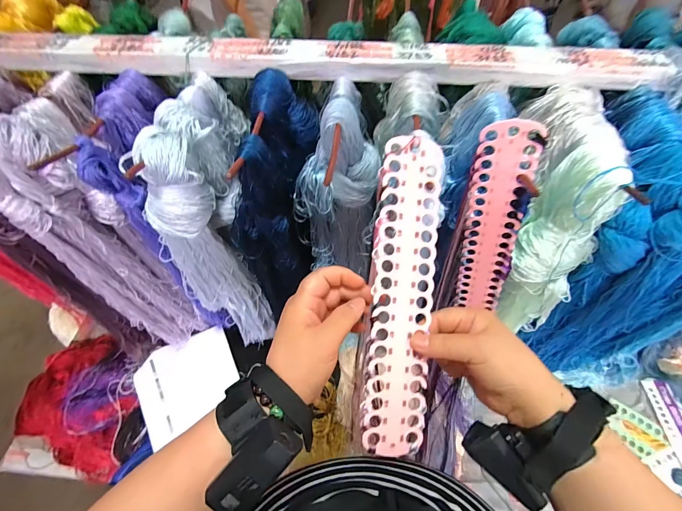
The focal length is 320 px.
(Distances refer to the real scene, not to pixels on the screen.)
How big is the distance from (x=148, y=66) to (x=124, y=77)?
37 mm

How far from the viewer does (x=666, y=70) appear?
0.420m

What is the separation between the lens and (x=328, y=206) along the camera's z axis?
0.498 meters

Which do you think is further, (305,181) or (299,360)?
(305,181)

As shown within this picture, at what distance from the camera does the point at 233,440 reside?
256 millimetres

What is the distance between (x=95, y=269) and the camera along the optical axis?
0.523 m

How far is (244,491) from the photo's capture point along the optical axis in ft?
0.728

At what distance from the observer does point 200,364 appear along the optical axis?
79.7cm

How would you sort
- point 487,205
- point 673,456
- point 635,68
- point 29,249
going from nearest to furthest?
point 487,205 → point 635,68 → point 29,249 → point 673,456

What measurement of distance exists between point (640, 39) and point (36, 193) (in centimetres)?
95.4

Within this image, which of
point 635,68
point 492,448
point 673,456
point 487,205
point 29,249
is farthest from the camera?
point 673,456

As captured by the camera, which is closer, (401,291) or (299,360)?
(299,360)

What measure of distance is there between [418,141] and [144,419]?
2.646ft

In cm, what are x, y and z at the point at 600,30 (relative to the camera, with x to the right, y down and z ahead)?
(41.1, -35.6, 51.4)

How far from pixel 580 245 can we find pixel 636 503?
27.6 centimetres

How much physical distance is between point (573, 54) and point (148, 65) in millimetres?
591

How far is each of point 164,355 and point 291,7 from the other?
76.0cm

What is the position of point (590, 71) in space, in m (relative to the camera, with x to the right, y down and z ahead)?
(0.327, -0.241, 0.424)

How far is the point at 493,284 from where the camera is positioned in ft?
1.488

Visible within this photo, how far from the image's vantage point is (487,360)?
268mm

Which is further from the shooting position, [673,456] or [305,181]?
[673,456]

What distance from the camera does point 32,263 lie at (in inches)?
20.77

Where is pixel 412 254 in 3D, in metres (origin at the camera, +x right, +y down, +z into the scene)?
(0.068, -0.001, 0.308)
